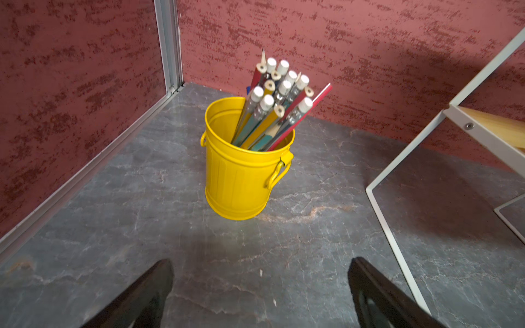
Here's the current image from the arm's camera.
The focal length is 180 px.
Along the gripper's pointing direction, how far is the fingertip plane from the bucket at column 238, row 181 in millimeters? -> 99 millimeters or so.
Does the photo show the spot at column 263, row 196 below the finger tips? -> No.
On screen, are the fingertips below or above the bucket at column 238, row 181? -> In the image, the fingertips are below the bucket at column 238, row 181.
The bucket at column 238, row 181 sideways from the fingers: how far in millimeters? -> 23 millimeters to the left, more or less.
